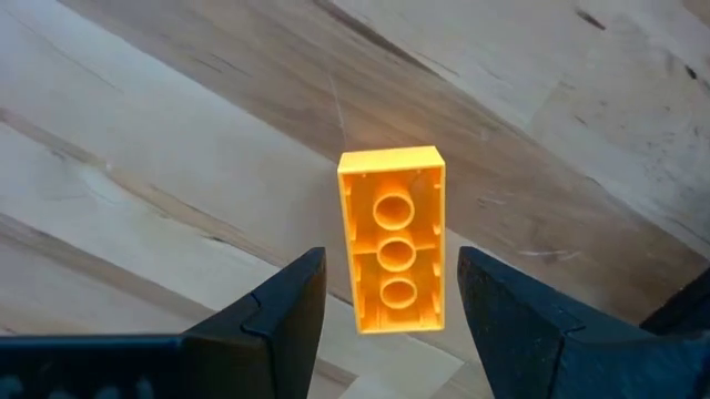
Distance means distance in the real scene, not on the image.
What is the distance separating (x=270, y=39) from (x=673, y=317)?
19.2 cm

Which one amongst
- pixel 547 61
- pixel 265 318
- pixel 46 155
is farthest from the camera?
pixel 46 155

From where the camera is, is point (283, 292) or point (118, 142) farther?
point (118, 142)

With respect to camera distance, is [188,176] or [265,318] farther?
[188,176]

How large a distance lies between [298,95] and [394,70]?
0.108 ft

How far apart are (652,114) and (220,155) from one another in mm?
150

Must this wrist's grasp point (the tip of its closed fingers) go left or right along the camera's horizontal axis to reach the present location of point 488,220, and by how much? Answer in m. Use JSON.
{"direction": "right", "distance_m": 0.038}

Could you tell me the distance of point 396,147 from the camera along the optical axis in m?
0.128

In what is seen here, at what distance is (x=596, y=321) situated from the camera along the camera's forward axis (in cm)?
6.3

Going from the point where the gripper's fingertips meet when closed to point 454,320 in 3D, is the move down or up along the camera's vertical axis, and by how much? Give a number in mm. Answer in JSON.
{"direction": "down", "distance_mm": 34}

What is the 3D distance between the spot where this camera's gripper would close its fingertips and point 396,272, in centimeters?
1.1

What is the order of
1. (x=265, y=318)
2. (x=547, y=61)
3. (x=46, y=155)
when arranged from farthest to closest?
(x=46, y=155) > (x=547, y=61) > (x=265, y=318)

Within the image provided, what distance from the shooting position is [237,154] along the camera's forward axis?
13.1 cm

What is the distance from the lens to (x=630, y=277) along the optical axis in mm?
145

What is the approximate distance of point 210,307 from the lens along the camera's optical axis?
161 mm

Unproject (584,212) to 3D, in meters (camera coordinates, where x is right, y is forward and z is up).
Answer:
(0.084, 0.135, -0.004)

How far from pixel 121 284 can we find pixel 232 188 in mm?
73

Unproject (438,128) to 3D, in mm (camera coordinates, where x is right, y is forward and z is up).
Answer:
(27, 124, 25)

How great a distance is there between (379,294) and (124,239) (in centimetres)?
10.9

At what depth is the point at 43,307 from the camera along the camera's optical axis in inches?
6.49

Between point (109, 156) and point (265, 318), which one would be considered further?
point (109, 156)

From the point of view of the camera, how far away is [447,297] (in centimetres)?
15.3

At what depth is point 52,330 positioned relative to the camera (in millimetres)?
170

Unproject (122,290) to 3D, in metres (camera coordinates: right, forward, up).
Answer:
(-0.107, 0.159, -0.040)

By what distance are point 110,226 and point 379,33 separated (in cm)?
13.0

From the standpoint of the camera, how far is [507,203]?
134 mm

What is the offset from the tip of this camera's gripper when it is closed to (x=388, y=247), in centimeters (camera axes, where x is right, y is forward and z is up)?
(-0.2, 0.8, 0.3)
